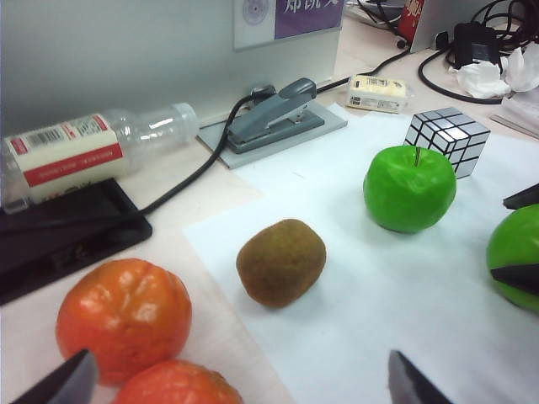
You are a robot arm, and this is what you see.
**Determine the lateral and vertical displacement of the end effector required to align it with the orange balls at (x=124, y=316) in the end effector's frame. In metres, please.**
left: 0.075 m / down: 0.078 m

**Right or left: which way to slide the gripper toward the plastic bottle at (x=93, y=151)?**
left

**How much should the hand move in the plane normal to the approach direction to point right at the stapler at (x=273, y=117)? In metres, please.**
right: 0.002 m / down: 0.049 m

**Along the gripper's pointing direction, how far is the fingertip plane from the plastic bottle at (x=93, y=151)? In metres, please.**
0.264 m

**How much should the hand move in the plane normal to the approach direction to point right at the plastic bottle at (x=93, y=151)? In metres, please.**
left: 0.160 m / down: 0.049 m

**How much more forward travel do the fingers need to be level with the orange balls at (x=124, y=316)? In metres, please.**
0.089 m

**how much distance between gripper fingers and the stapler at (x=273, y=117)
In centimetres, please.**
37.5 cm

